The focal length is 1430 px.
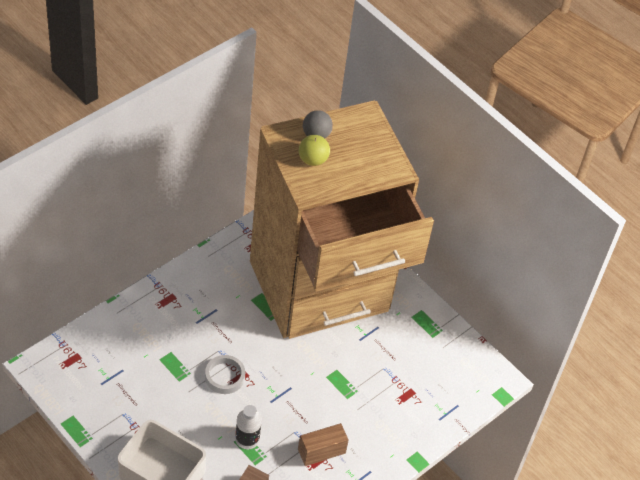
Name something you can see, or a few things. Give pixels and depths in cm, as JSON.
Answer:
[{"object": "bottle", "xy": [248, 427], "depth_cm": 318.9}, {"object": "bin", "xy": [160, 455], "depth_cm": 322.9}]

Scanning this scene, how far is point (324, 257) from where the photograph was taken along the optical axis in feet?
9.949

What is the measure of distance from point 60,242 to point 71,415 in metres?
0.568

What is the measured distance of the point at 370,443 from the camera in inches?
129.87

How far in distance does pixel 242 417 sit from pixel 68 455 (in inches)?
42.83

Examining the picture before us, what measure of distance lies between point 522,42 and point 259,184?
162.4 cm

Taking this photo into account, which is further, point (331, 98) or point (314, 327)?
point (331, 98)

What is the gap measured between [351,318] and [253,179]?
4.581 ft

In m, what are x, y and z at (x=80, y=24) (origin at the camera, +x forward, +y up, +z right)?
(4.608, 0.696, -0.773)

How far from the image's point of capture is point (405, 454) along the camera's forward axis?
3289mm

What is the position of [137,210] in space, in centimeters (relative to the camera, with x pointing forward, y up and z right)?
(382.2, 7.9, -48.9)

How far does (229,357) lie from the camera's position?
337.8 cm

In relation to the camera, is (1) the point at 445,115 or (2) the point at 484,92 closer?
(1) the point at 445,115

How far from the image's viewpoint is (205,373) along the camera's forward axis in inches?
131.82

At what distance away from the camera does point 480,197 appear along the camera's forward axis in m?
3.365

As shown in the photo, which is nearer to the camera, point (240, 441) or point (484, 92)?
point (240, 441)

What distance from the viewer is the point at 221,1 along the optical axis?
5.282m

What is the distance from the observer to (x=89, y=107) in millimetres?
4911
